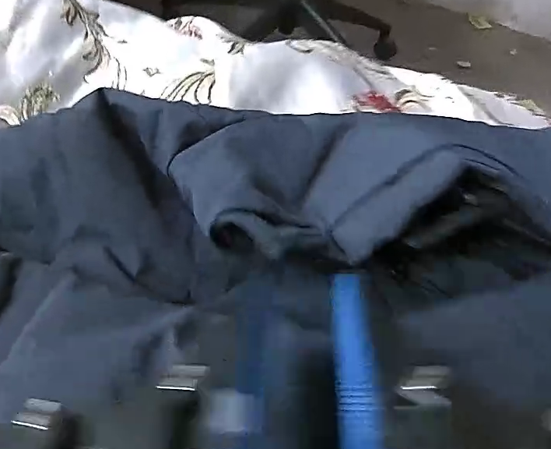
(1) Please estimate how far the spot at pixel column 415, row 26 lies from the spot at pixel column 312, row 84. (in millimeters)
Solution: 1414 millimeters
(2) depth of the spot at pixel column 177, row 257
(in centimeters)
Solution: 19.3 centimeters
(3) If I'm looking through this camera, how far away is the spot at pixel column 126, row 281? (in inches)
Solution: 7.3 inches
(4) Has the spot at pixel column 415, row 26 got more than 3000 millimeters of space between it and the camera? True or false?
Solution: false
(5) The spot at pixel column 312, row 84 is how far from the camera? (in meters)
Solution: 0.308 meters
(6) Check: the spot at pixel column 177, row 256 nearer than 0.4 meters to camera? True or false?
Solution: true
